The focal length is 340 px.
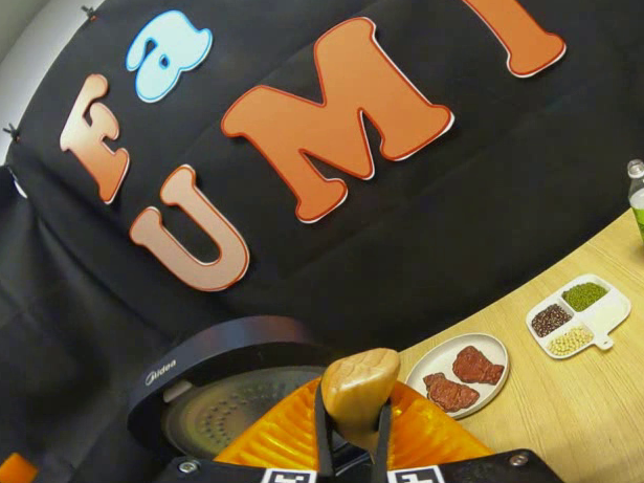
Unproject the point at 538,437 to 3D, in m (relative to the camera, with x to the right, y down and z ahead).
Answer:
(0.275, 0.300, 0.296)

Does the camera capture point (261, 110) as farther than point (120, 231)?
No

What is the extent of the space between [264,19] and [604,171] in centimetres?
76.6

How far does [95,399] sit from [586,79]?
1.604 metres

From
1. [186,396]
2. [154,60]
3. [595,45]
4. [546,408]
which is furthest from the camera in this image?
[154,60]

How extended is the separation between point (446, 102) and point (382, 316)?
1.687 feet

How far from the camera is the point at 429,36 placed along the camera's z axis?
0.467 meters

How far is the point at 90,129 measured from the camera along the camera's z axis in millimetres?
650

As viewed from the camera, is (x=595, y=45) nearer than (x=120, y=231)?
Yes

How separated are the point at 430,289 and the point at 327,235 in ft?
0.825

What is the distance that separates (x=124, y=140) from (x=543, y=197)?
3.032ft

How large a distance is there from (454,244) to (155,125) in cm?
69.7

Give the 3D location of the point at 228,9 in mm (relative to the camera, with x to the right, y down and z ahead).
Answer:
(-206, -531, 508)

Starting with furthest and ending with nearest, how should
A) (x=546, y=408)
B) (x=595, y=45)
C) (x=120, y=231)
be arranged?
(x=120, y=231)
(x=595, y=45)
(x=546, y=408)

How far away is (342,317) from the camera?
0.725 m

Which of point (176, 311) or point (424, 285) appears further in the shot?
point (176, 311)

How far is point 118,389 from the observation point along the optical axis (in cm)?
80.4

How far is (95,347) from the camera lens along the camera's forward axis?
0.775 meters

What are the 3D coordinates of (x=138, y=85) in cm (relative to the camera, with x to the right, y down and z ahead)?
(-43.1, -39.6, 60.4)

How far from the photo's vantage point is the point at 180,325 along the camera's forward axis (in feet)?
2.532

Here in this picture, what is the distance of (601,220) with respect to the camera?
0.520 metres

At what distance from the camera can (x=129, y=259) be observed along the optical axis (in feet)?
2.422

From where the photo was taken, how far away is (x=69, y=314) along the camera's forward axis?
75.2 centimetres
